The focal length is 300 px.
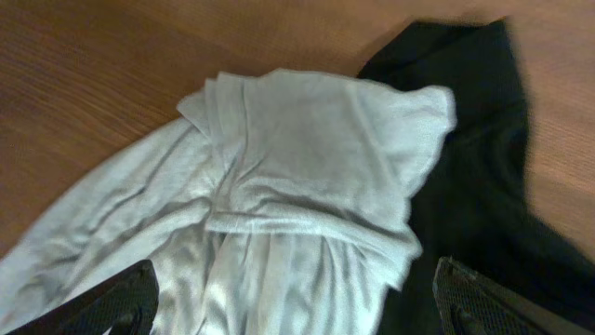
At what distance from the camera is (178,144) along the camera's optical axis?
211 millimetres

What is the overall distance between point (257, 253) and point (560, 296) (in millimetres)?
171

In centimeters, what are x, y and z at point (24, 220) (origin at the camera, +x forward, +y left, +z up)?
(22.6, 20.7, -3.9)

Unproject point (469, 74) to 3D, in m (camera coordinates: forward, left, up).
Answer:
(0.195, -0.111, 0.061)

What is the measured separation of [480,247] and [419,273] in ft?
0.130

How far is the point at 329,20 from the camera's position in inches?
9.32

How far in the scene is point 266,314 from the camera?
0.521ft

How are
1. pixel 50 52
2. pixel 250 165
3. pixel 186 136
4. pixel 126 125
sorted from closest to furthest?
pixel 250 165 < pixel 186 136 < pixel 126 125 < pixel 50 52

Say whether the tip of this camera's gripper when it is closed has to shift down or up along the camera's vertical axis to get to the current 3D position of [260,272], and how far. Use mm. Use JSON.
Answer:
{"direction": "down", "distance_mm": 23}

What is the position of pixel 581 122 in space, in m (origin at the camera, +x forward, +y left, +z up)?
(0.198, -0.188, 0.030)

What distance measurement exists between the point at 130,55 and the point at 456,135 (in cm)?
25.7

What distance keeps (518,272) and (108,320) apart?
7.84 inches

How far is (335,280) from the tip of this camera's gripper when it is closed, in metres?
0.072

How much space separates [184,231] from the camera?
189 millimetres

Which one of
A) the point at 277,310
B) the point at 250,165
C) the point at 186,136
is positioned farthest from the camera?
the point at 186,136

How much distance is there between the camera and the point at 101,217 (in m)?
0.204

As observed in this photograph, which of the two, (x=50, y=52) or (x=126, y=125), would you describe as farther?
(x=50, y=52)

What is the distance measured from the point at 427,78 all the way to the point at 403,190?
0.262 ft

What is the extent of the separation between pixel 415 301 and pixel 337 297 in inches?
1.65

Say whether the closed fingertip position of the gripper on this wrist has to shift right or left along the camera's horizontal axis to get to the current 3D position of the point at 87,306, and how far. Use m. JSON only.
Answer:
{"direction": "left", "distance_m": 0.045}

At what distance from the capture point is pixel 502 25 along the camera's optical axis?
0.680 feet

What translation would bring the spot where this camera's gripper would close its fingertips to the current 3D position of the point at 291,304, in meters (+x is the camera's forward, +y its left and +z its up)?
(0.063, 0.003, -0.038)

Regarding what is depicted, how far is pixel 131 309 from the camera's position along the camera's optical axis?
81mm

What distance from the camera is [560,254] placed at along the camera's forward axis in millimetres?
171

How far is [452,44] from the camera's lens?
0.672 ft

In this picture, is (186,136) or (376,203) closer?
(376,203)

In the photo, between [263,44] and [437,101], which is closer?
[437,101]
